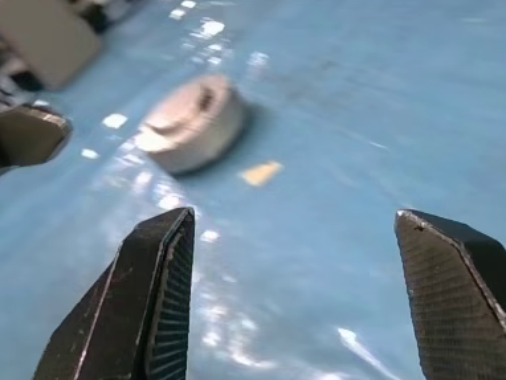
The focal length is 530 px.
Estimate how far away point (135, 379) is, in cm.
6.2
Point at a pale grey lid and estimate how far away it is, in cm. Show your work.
Location: (183, 110)
Endpoints: (153, 160), (236, 90)
Apparent size = sqrt((236 - 153)^2 + (160 - 90)^2) = 109 px
True size: about 8.6 cm
Depth = focal length * true size / apparent size = 530 * 8.6 / 109 = 41.8 cm
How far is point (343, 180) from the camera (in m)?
0.309
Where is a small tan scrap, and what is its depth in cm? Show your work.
Location: (260, 171)
Endpoints: (248, 182), (273, 162)
Apparent size = sqrt((273 - 248)^2 + (182 - 162)^2) = 32 px
True size: about 2.3 cm
Depth = focal length * true size / apparent size = 530 * 2.3 / 32 = 38.1 cm
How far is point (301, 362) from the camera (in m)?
0.242
